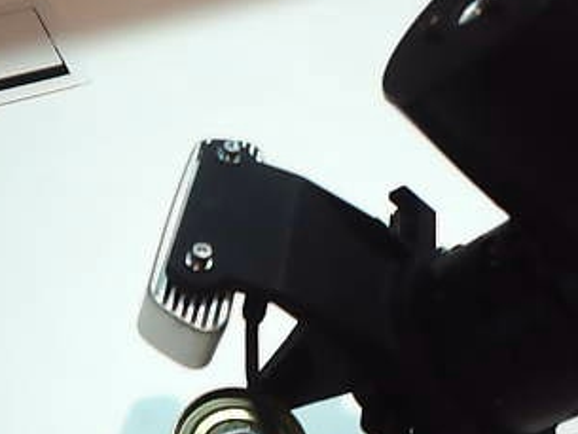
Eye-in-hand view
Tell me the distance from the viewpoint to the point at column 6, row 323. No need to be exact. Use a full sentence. In this image, the depth of the point at column 6, row 323 is roughly 47 centimeters.
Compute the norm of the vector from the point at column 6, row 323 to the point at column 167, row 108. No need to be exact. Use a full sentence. The point at column 6, row 323 and the point at column 167, row 108 are 20 centimeters apart.
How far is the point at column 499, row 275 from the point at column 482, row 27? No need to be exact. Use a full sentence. distance from the point at column 499, row 275 to the point at column 482, row 27 is roughly 8 centimeters
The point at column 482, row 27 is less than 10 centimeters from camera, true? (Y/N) N
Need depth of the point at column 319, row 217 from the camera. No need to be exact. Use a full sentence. The distance between the lens and the point at column 319, row 217 is 26 centimeters.
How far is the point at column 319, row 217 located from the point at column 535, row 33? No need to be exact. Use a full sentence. The distance of the point at column 319, row 217 from the point at column 535, row 33 is about 9 centimeters.
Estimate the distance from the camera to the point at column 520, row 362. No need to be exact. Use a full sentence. The point at column 520, row 362 lies at roughly 25 centimeters from the camera.
